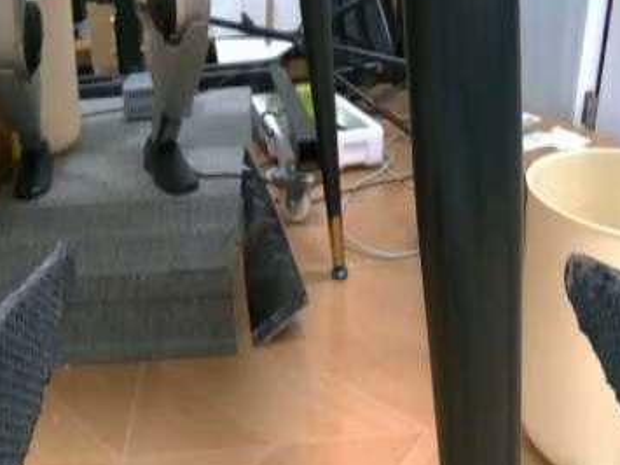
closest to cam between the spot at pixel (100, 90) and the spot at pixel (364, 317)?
the spot at pixel (364, 317)
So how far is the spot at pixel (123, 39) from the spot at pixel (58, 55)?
about 49.3 centimeters
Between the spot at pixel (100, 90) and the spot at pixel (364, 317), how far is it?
about 113.2 centimeters
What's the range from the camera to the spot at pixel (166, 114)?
about 102.0 centimeters
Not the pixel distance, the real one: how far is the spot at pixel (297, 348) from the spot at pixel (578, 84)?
about 58.4 centimeters
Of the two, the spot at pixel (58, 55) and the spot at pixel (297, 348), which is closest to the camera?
the spot at pixel (297, 348)
